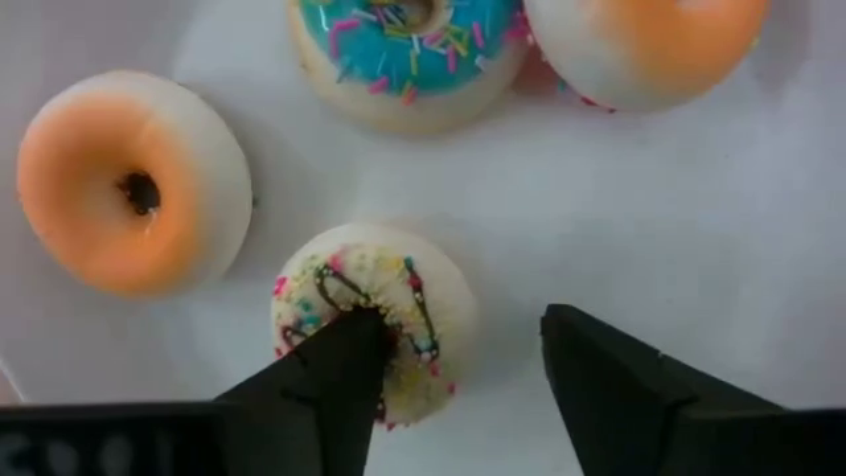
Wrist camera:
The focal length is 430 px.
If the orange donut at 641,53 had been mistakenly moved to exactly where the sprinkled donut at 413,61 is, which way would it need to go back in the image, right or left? right
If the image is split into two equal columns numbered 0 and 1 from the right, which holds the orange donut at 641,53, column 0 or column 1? column 0
